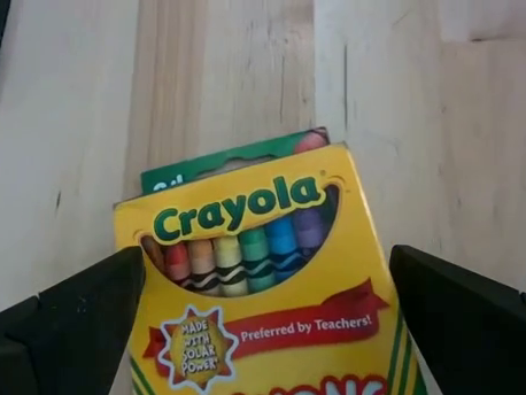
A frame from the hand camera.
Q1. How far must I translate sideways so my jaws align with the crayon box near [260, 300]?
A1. Left by 0.005 metres

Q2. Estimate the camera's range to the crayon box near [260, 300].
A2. 0.098 metres

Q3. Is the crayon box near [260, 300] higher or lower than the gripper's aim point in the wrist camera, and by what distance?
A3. Down by 0.002 metres

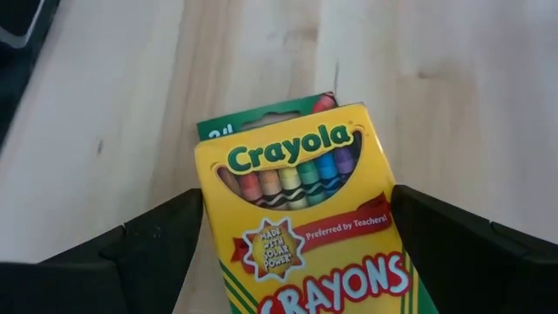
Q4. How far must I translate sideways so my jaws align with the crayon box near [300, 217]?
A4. Left by 0.002 metres

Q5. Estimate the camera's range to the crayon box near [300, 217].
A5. 0.104 metres

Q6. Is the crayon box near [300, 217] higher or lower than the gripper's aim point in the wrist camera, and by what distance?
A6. Down by 0.002 metres

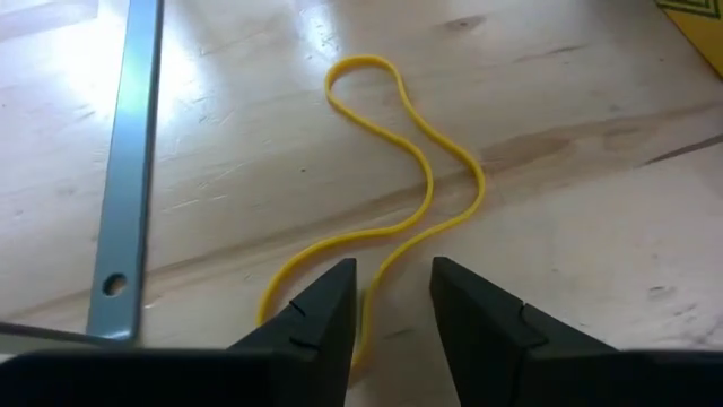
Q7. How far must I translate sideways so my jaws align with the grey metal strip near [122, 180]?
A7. Left by 0.097 metres

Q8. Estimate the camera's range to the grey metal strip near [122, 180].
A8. 0.131 metres

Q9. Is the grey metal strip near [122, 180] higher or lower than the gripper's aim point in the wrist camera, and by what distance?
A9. Up by 0.020 metres

